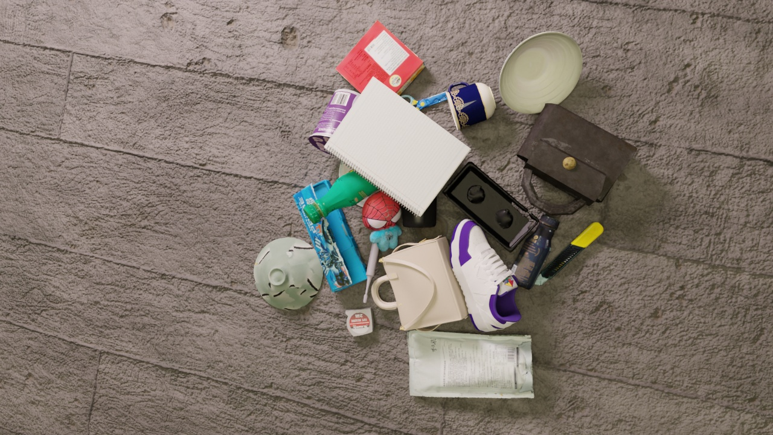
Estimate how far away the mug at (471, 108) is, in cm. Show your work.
Endpoints: (450, 108), (493, 94)
Actual size ≈ 9.7 cm
Size in pixels = √((493 - 450)² + (108 - 94)²) = 45 px
Focal length ≈ 550 px
Depth = focal length × actual size / size in pixels = 550 × 9.7 / 45 = 118.6 cm
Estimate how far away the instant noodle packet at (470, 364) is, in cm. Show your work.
Endpoints: (409, 363), (532, 366)
Actual size ≈ 26.7 cm
Size in pixels = √((532 - 409)² + (366 - 363)²) = 123 px
Depth = focal length × actual size / size in pixels = 550 × 26.7 / 123 = 119.4 cm
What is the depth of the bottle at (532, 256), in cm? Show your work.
Endpoints: (551, 216), (518, 285)
Actual size ≈ 16.1 cm
Size in pixels = √((551 - 518)² + (285 - 216)²) = 76 px
Depth = focal length × actual size / size in pixels = 550 × 16.1 / 76 = 116.5 cm
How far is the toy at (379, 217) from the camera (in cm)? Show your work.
Endpoints: (381, 191), (382, 251)
Actual size ≈ 13.1 cm
Size in pixels = √((382 - 381)² + (251 - 191)²) = 60 px
Depth = focal length × actual size / size in pixels = 550 × 13.1 / 60 = 120.1 cm
